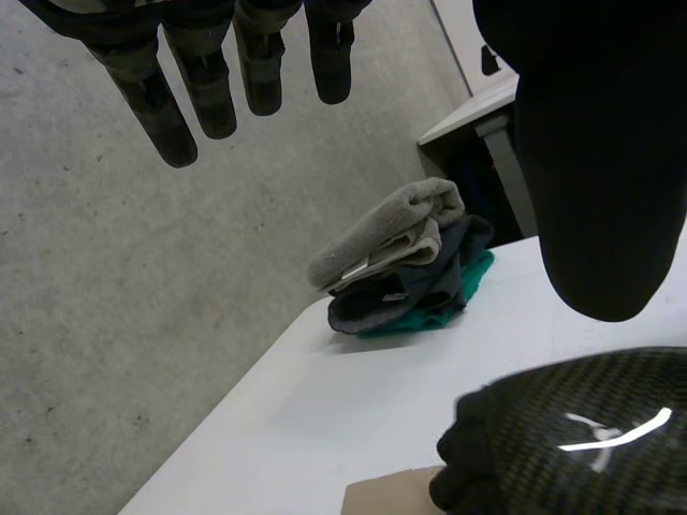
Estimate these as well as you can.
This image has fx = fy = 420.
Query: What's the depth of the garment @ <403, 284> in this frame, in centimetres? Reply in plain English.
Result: The distance from the camera to the garment @ <403, 284> is 53.0 cm.
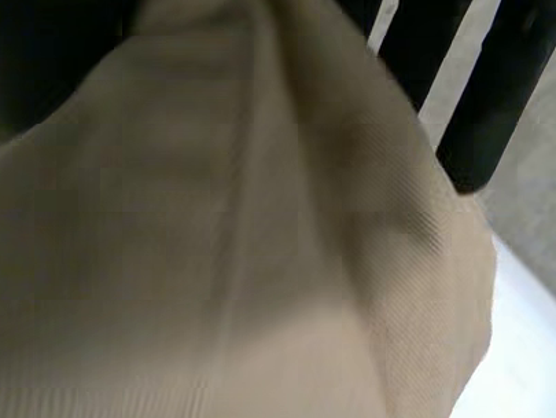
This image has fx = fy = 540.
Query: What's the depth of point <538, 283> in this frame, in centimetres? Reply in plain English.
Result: The distance from the camera to point <538, 283> is 58.7 cm.
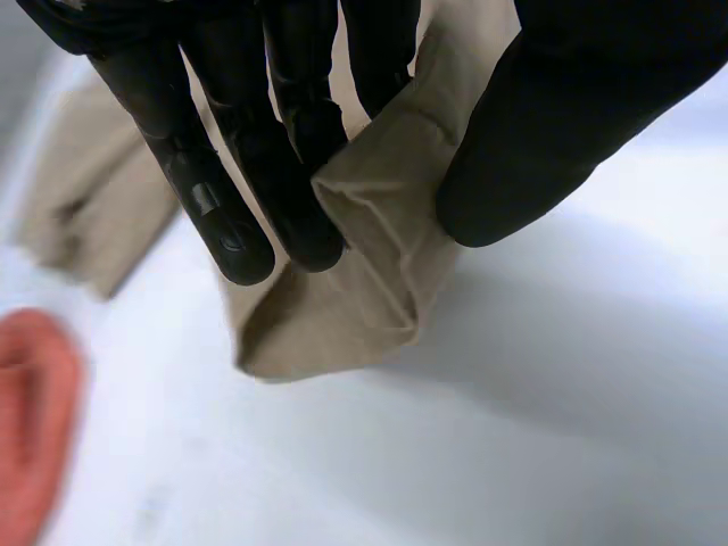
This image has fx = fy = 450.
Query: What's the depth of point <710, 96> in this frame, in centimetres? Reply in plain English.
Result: The distance from the camera to point <710, 96> is 18.2 cm.
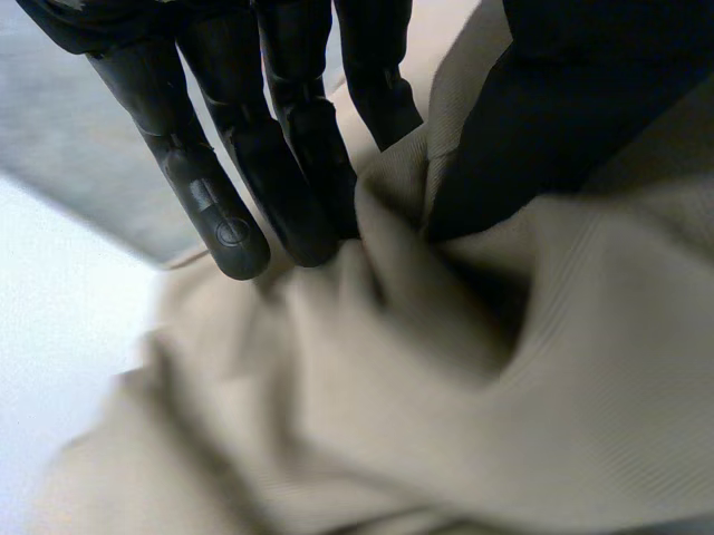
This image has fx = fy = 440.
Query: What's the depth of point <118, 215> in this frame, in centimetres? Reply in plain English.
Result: The distance from the camera to point <118, 215> is 49.9 cm.
